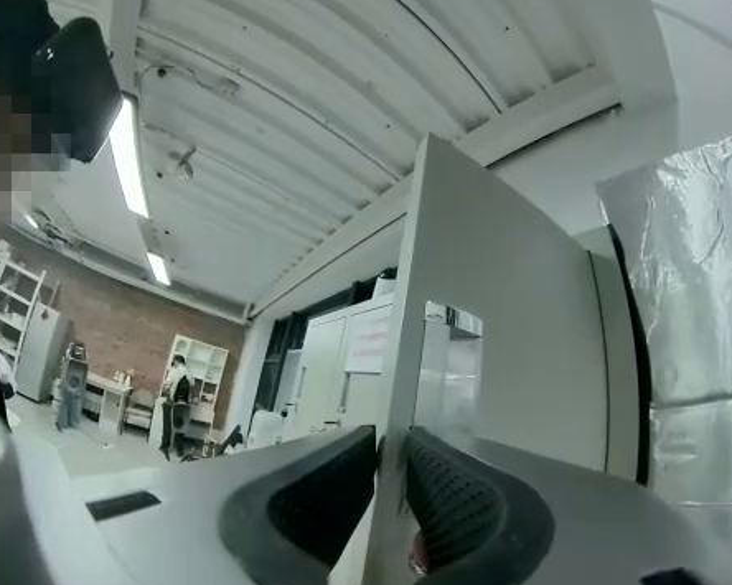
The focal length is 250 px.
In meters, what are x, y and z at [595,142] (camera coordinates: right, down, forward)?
(0.871, -0.612, 0.656)

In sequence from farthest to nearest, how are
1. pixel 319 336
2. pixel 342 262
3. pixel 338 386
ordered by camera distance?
pixel 342 262 > pixel 319 336 > pixel 338 386

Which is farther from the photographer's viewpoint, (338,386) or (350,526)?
(338,386)

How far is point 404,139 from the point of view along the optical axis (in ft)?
4.165

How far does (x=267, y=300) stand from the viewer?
3.737 metres

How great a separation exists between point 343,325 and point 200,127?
1.690 metres

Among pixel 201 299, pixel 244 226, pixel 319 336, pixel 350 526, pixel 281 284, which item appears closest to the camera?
pixel 350 526

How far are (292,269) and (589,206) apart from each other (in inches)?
113.64

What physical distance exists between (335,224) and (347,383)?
174.4 cm

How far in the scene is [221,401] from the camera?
3931 mm

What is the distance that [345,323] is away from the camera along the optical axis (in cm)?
70.0

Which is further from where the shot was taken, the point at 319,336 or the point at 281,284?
the point at 281,284

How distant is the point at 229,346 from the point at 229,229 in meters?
2.701

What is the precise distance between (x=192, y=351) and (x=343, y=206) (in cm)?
400.6

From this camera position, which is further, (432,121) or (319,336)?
(432,121)

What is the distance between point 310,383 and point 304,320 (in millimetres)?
2765

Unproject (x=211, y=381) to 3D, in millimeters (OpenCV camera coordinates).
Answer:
(-2757, 1524, 3969)

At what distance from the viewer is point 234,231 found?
8.112 feet

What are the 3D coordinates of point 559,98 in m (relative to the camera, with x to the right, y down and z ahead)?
(0.775, -0.840, 0.713)

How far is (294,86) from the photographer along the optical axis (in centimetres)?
108.1

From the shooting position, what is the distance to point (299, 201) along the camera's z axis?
193.1 centimetres

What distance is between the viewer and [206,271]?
11.827 feet

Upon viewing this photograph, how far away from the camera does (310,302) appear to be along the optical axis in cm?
313.1
